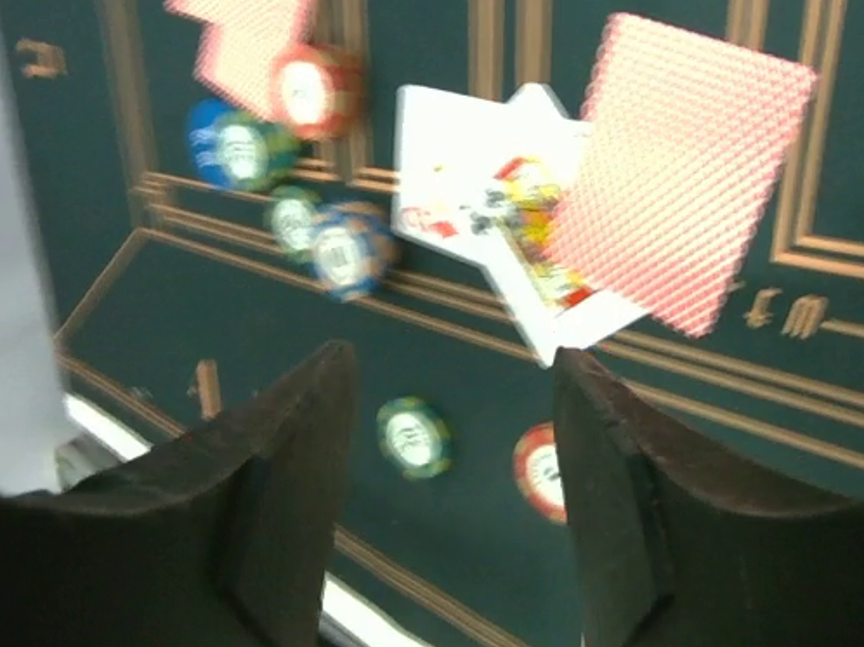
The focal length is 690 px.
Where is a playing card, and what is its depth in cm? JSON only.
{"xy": [696, 115], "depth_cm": 20.4}
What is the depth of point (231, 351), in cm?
41.9
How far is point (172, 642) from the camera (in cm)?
6.0
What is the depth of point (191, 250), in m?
0.419
